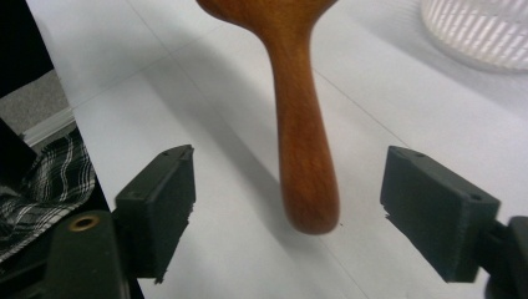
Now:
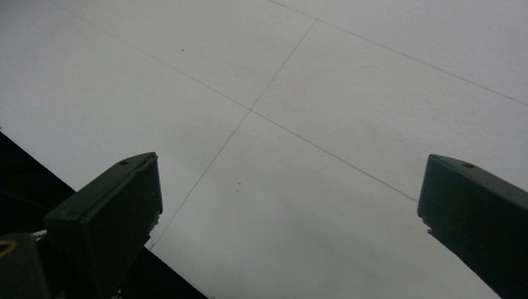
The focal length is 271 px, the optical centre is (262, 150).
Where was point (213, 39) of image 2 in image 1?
[381, 222]
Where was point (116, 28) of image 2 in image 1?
[268, 160]
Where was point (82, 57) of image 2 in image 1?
[225, 185]
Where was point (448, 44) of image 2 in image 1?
out of view
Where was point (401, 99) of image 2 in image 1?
out of view
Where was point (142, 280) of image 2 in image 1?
out of view
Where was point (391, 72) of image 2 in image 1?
out of view
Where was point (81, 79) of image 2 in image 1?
[218, 213]
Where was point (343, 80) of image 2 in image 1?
out of view
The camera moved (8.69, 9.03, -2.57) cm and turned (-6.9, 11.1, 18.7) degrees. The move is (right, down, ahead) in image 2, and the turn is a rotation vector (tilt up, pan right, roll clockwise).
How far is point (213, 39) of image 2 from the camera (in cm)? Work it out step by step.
Match in image 1: (381, 222)
Lens distortion: small
Without the rotation = (381, 222) rotated by (6.9, -11.1, -18.7) degrees = (332, 155)
Disparity in x = 332 - 213 = 119 px
Pixels from centre = 332 - 262 = 70 px
Depth = (focal length × move right - pixels from centre × move ahead) / disparity = (271 × 8.69 - 70 × (-2.57)) / 119 = (2354.99 - (-179.9)) / 119 = 2534.89 / 119 = 21.3 cm
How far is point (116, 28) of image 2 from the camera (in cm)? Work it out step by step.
Match in image 1: (268, 160)
Lens distortion: small
Without the rotation = (268, 160) rotated by (6.9, -11.1, -18.7) degrees = (213, 134)
Disparity in y = 134 - 28 = 106 px
Pixels from centre = 134 - 150 = -16 px
Depth = (focal length × move down - pixels from centre × move ahead) / disparity = (271 × 9.03 - (-16) × (-2.57)) / 106 = (2447.13 - 41.12) / 106 = 2406.01 / 106 = 22.7 cm
